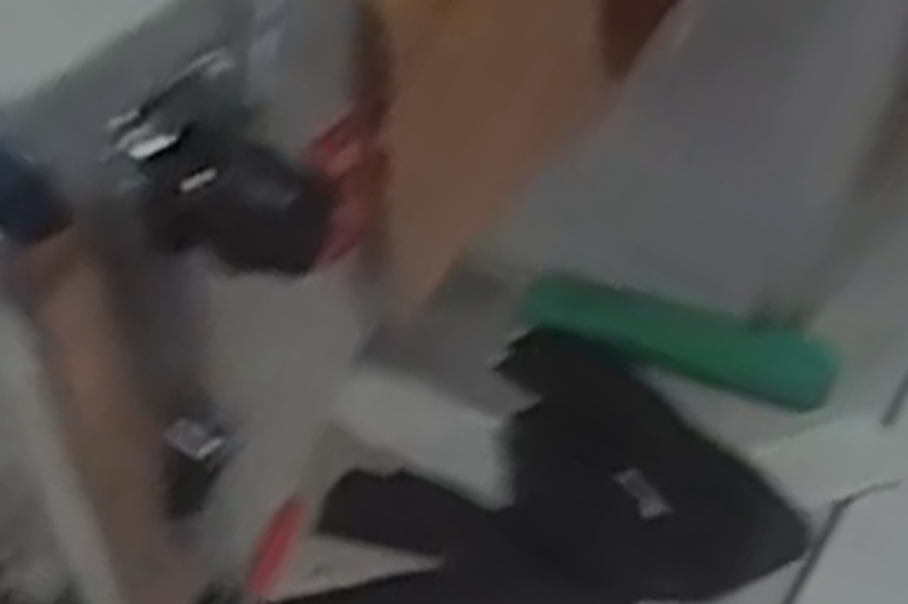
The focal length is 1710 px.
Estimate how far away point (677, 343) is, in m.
0.463
